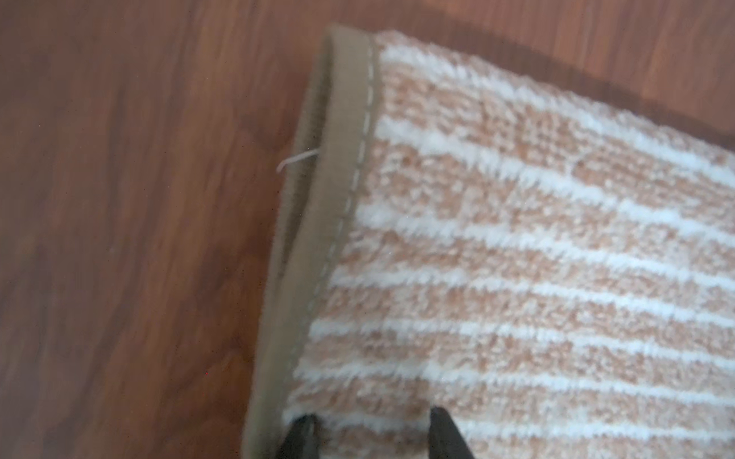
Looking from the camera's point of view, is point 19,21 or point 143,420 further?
point 143,420

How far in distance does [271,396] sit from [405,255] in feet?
0.13

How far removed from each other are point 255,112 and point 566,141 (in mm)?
77

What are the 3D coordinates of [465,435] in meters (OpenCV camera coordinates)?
(0.027, 0.052, 0.106)

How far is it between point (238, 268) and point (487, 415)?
7.5 cm

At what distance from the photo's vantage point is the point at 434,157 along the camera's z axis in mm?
85

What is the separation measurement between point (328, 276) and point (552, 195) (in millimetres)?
59

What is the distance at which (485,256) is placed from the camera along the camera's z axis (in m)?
0.10

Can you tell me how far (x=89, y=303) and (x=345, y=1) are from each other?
8.0 centimetres

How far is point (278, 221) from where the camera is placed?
86 millimetres

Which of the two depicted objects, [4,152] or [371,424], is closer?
[4,152]

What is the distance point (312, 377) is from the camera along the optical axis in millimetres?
90

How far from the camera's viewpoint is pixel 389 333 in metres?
0.09

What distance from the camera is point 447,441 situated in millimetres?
81

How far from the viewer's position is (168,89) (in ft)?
0.25

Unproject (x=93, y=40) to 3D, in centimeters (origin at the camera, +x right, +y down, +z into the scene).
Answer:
(-5.2, -3.4, 7.1)

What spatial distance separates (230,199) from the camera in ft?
0.28

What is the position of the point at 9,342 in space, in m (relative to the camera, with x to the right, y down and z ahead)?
(-0.071, 0.021, 0.079)

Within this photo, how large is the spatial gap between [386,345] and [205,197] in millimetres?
52

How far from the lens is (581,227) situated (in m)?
0.10
